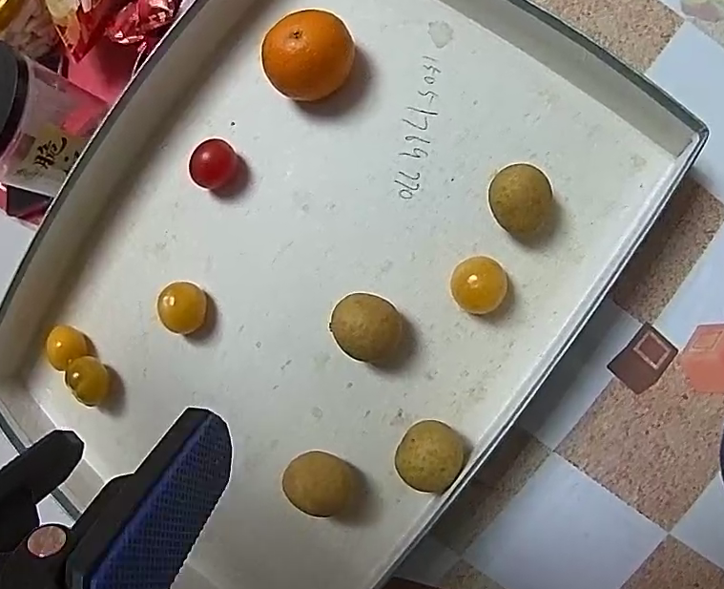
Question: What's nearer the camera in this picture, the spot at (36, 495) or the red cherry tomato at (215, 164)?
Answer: spot at (36, 495)

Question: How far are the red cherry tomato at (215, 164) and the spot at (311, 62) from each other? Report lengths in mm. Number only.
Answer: 59

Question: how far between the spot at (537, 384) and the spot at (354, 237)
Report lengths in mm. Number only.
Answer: 96

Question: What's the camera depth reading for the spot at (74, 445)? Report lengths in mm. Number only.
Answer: 130

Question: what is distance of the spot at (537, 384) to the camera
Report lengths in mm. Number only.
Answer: 196

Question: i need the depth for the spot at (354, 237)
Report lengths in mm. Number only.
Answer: 242

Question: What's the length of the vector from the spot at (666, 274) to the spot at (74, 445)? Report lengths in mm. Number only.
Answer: 221

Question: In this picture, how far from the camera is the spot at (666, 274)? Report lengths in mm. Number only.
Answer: 219

